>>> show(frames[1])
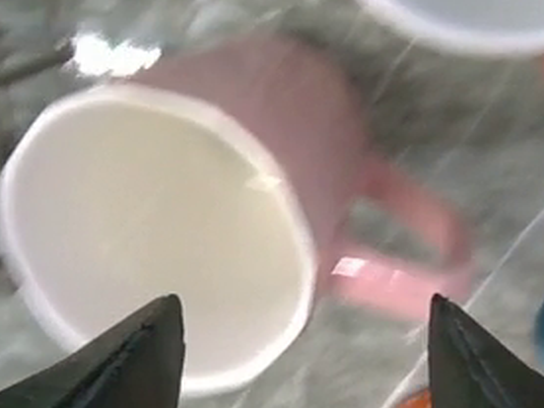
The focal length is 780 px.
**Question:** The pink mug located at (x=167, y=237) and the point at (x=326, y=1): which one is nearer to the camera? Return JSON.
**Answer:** {"result": "pink mug located at (x=167, y=237)"}

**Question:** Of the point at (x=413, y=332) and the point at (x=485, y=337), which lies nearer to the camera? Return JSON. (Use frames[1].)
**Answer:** {"result": "point at (x=485, y=337)"}

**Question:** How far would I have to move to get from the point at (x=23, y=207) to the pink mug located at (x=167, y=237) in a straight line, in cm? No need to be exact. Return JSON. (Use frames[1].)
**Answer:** {"result_cm": 4}

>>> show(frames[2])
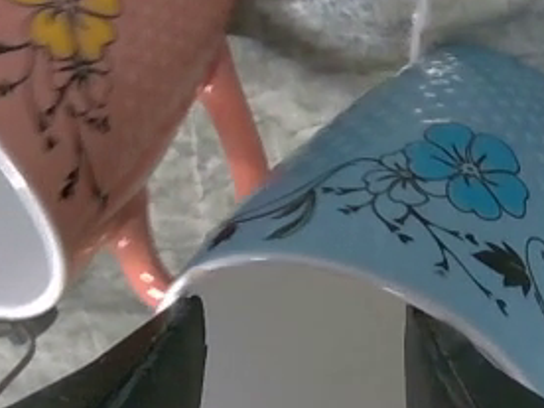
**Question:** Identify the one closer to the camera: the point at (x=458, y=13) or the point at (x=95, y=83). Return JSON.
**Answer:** {"result": "point at (x=95, y=83)"}

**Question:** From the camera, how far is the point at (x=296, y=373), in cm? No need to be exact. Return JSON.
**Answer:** {"result_cm": 18}

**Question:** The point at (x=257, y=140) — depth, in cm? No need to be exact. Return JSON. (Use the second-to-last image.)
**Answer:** {"result_cm": 17}

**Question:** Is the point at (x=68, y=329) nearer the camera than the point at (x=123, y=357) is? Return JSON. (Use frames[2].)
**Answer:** {"result": false}

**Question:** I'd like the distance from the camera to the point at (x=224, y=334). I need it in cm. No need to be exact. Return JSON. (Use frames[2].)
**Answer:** {"result_cm": 17}

